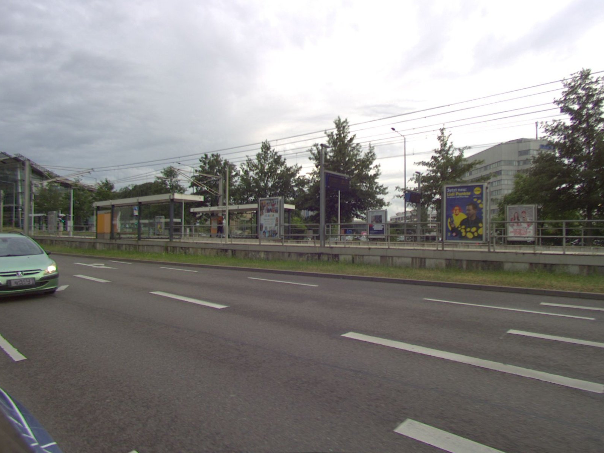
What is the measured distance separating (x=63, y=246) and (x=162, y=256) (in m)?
16.2

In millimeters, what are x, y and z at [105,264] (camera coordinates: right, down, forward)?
(-9921, 1859, 19470)

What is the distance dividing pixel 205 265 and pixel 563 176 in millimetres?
27079

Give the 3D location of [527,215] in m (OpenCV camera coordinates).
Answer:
(11.99, -0.58, 19.50)

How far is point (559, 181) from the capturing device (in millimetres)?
27068

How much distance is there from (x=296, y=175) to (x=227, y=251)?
30554 millimetres

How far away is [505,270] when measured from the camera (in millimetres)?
10843

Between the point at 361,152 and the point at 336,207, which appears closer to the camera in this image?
the point at 336,207

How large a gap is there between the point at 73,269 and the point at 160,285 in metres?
8.15

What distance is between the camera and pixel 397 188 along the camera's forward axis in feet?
123

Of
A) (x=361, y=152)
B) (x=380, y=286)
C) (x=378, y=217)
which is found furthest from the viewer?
(x=361, y=152)

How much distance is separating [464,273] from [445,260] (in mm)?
1168

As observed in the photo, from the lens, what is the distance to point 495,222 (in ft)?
37.0

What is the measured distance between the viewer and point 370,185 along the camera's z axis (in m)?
40.0

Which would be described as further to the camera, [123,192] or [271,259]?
[123,192]

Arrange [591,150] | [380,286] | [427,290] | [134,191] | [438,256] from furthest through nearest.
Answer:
[134,191], [591,150], [438,256], [380,286], [427,290]

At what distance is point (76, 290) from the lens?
1042cm

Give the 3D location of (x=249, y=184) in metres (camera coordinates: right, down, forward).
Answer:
(-6.41, -5.08, 46.79)

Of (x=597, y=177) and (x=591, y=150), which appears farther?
(x=591, y=150)

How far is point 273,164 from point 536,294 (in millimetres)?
43317

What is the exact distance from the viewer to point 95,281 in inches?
474

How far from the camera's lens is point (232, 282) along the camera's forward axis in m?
11.4

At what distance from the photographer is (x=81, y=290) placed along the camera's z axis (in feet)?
33.7
